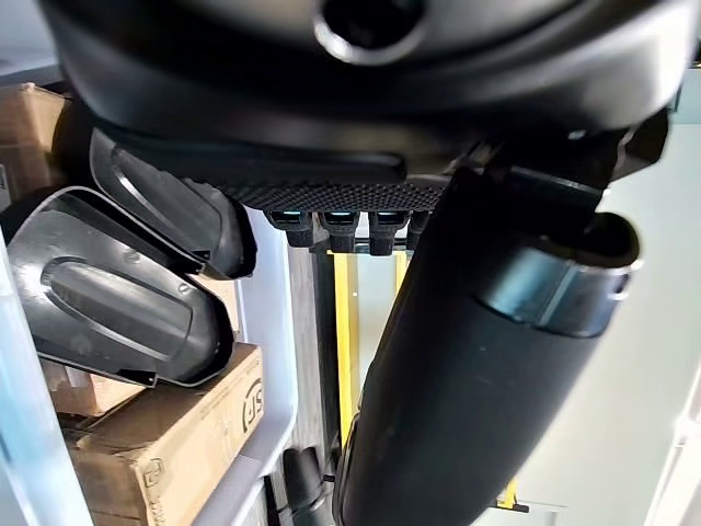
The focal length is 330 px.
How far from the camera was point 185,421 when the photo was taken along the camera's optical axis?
0.381 m

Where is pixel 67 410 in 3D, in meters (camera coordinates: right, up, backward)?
(-0.319, -0.145, -0.352)

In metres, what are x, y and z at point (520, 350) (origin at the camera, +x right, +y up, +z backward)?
(0.028, -0.014, -0.060)

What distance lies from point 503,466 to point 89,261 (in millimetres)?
378

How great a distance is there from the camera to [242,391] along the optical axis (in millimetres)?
502

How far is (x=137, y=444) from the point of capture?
330 millimetres

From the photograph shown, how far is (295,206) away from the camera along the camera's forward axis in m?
0.100

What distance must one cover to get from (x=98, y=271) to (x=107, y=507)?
0.832ft

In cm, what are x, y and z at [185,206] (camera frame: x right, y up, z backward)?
(-22.3, 8.5, -41.0)

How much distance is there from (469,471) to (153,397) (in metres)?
0.429

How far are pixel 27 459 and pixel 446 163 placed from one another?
1.036 ft

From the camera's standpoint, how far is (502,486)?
7.9 cm

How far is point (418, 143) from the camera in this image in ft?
0.175

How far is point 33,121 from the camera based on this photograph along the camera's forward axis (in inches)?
11.30

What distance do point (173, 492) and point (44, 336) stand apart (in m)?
0.215

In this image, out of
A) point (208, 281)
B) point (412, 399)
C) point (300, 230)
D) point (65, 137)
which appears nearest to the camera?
point (412, 399)

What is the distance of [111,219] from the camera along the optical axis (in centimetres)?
32.9

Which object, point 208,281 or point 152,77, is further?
point 208,281

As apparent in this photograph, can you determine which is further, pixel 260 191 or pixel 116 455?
pixel 116 455

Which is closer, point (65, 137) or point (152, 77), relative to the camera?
point (152, 77)

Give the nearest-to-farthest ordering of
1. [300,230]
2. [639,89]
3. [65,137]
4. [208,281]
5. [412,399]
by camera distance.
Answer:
[639,89] < [412,399] < [300,230] < [65,137] < [208,281]

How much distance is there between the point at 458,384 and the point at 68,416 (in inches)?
17.93

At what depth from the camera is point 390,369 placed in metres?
0.076
